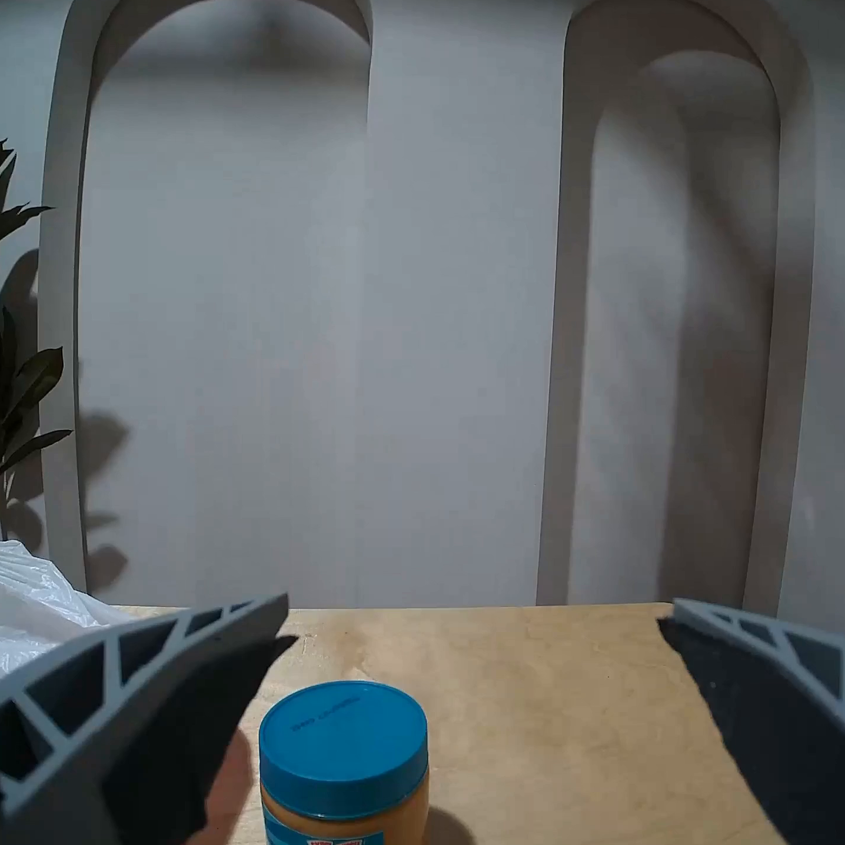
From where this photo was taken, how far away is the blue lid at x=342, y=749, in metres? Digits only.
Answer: 0.228
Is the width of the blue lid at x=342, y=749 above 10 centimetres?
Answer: No
